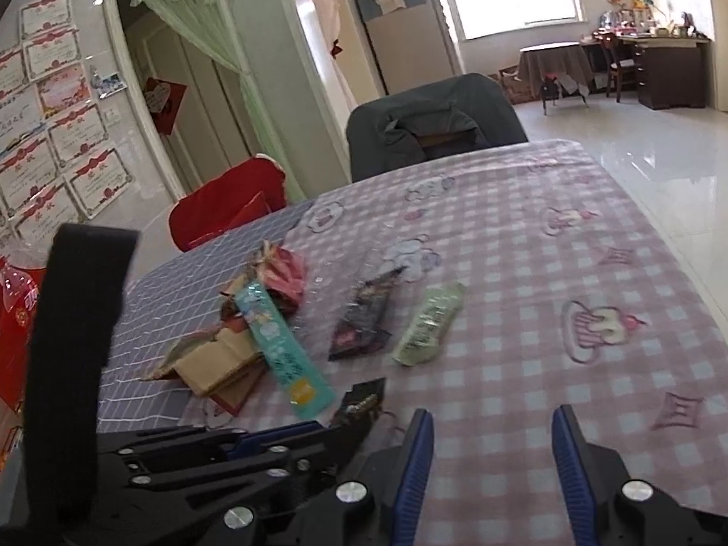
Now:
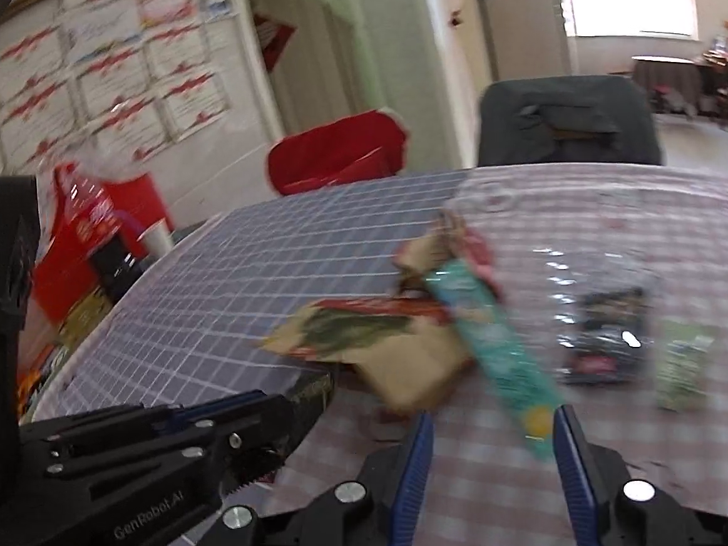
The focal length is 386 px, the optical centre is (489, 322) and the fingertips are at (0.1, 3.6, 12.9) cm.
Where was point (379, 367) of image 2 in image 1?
[189, 369]
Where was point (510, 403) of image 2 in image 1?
[281, 380]
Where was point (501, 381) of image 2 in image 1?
[276, 364]
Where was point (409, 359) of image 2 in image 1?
[211, 360]
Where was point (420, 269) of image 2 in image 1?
[235, 292]
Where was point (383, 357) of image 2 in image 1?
[191, 361]
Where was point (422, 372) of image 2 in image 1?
[220, 368]
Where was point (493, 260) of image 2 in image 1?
[306, 273]
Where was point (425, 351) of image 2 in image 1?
[225, 352]
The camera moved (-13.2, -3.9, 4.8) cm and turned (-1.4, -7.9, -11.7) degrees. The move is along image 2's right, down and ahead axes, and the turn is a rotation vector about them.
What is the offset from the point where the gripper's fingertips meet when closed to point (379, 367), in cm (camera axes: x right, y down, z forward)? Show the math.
In image 1: (189, 369)
Lens distortion: too large to triangulate
Depth ≈ 19.8 cm
Right of the camera ≈ -5.8 cm
Down from the camera ≈ 2.4 cm
Offset = (right, down, depth) - fingertips = (-5.8, 2.4, 19.8) - (0.1, 3.6, 12.9) = (-5.9, -1.2, 6.9) cm
Is that point where the fingertips would close? no
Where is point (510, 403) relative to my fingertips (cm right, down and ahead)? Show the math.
In image 1: (281, 380)
Lens distortion: too large to triangulate
Depth ≈ 22.1 cm
Right of the camera = (x - centre x) · depth / focal length = (510 - 489) · 22.1 / 386 = 1.2 cm
Down from the camera = (y - centre y) · depth / focal length = (403 - 322) · 22.1 / 386 = 4.6 cm
Offset = (right, down, depth) - fingertips = (1.2, 4.6, 22.1) - (0.1, 3.6, 12.9) = (1.1, 1.0, 9.2) cm
Is that point where the fingertips would close? no
